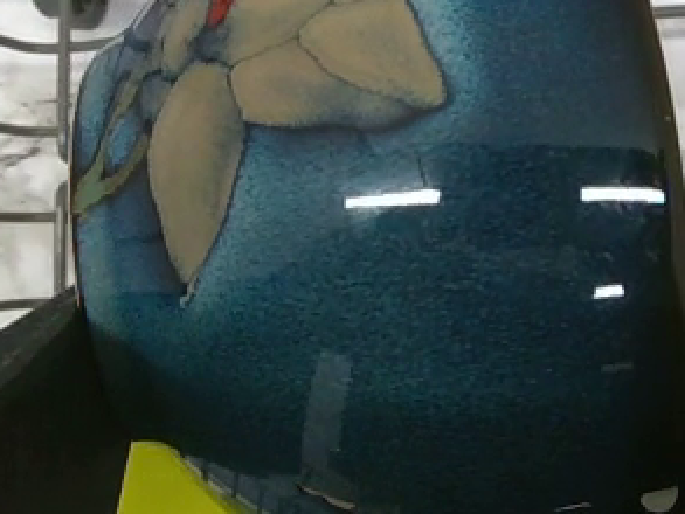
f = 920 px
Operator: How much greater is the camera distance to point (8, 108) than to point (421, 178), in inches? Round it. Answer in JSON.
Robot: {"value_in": 11}
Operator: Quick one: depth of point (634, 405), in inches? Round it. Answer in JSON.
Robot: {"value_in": 4}
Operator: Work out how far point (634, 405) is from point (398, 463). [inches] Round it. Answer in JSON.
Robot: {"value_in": 1}
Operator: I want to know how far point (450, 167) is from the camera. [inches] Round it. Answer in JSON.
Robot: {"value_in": 4}
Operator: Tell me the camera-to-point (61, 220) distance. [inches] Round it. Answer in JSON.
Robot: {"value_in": 14}
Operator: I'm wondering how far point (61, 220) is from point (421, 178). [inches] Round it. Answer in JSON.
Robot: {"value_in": 11}
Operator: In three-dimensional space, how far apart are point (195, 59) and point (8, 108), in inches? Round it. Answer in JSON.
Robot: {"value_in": 11}
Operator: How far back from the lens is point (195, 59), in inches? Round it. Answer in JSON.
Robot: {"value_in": 4}
